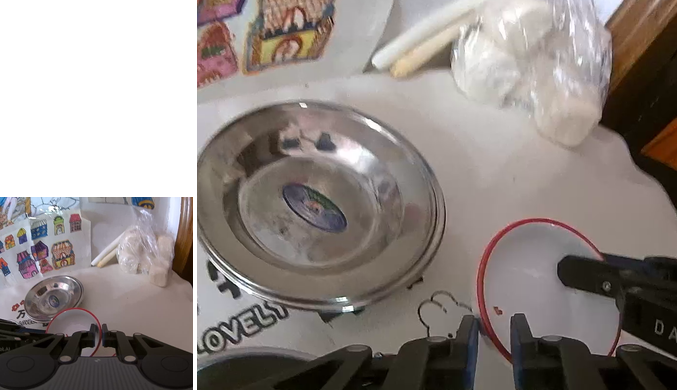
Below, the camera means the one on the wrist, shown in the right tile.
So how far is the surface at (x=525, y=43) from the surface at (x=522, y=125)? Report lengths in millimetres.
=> about 109 mm
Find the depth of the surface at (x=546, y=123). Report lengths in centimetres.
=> about 42.7 cm
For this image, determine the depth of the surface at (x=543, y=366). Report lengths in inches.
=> about 3.6 in
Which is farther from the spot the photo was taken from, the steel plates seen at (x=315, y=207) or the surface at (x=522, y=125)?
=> the surface at (x=522, y=125)
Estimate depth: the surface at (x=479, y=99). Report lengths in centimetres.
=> about 42.5 cm
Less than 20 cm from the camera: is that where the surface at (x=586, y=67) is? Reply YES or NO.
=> NO
